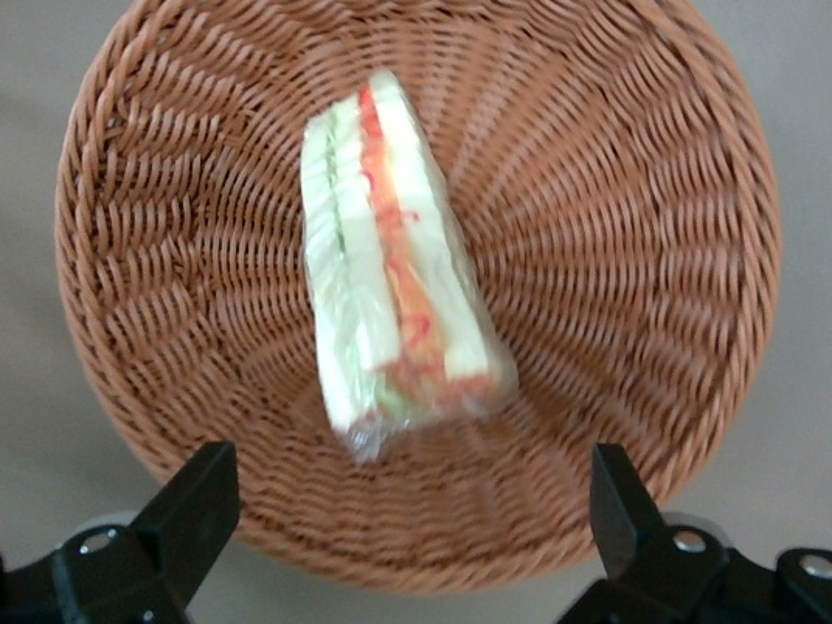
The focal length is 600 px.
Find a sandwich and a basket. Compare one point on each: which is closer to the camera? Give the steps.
Sandwich: pixel (399, 292), depth ~ 18.1 cm
Basket: pixel (644, 190), depth ~ 26.9 cm
Comparison: 18.1 < 26.9
Closer: sandwich
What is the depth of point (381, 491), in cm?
29.4
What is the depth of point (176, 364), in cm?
27.8
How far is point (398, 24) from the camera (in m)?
0.260
